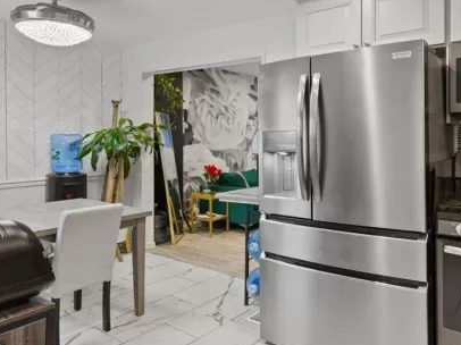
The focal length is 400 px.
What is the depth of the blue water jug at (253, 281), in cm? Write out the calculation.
Opposite edges: (253, 268), (253, 298)
Real size ≈ 22.7 cm
Apparent size = 298 - 268 = 30 px
Distance from the camera = focal length · real size / apparent size = 400 · 22.7 / 30 = 302.7 cm
